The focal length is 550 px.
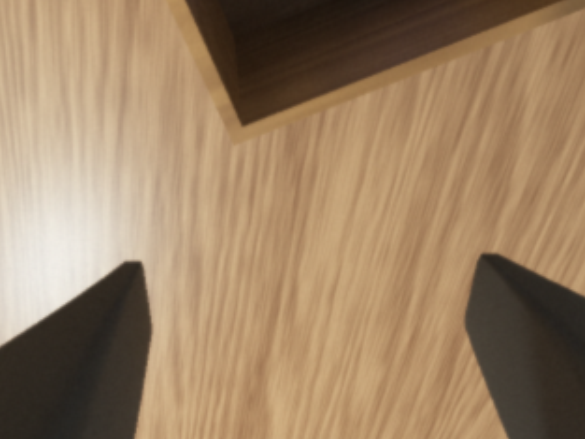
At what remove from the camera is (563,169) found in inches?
9.51

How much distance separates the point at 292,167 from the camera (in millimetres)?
226

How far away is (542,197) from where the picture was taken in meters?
0.25

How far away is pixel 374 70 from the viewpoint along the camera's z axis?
0.12m

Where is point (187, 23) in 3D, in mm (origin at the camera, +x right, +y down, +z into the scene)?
(-22, -41, 112)

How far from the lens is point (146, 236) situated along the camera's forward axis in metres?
0.24

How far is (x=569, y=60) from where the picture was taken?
0.706ft

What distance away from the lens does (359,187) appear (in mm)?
235

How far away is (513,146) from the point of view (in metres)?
0.23

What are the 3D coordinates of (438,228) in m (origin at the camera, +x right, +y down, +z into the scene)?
(0.064, 0.004, 0.251)

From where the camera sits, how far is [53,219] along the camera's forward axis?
0.744 ft

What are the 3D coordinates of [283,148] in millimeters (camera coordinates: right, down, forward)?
(-4, -29, 221)
